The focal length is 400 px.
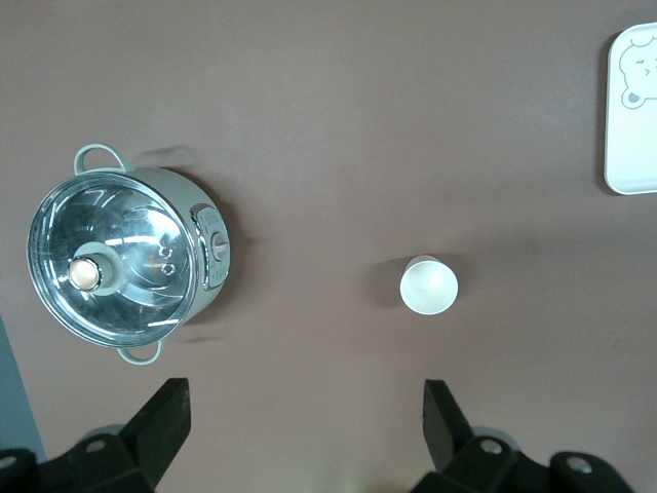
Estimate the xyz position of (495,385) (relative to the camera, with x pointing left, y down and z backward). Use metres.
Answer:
(-0.269, 0.222, -0.651)

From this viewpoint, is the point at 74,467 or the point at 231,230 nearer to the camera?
the point at 74,467

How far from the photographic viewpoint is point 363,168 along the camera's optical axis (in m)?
0.602

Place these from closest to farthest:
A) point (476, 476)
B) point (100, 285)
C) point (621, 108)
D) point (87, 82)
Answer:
point (476, 476)
point (100, 285)
point (621, 108)
point (87, 82)

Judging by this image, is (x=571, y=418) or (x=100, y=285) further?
(x=571, y=418)

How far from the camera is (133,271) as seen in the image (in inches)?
22.81

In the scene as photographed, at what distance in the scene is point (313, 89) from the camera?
0.586 meters

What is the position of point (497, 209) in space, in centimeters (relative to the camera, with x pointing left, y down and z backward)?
(-24.8, -6.3, -59.4)

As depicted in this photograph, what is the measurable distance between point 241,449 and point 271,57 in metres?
0.671

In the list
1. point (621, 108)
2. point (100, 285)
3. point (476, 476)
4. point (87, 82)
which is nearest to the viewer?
point (476, 476)

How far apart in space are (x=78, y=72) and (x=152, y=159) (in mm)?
173

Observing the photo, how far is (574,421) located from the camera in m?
0.649

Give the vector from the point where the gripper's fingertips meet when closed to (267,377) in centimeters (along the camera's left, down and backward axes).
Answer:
(10.2, 15.8, -52.8)

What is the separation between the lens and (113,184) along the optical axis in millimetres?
514

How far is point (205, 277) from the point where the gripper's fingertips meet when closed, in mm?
409

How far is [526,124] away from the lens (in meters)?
0.566

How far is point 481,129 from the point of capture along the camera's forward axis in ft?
1.881

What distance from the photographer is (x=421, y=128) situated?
1.908ft

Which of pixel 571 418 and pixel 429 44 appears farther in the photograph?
pixel 571 418

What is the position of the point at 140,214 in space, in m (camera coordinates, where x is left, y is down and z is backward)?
(0.286, -0.055, -0.591)

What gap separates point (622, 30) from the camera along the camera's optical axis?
0.529 m

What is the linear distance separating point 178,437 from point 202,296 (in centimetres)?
43.2

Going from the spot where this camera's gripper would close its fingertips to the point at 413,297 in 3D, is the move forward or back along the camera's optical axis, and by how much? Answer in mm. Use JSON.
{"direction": "forward", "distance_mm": 382}

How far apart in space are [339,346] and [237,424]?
0.805ft

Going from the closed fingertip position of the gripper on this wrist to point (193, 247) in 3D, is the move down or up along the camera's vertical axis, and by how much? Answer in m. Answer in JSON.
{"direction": "up", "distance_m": 0.067}

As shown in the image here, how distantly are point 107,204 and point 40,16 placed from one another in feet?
1.030

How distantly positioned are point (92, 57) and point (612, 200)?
2.659 feet
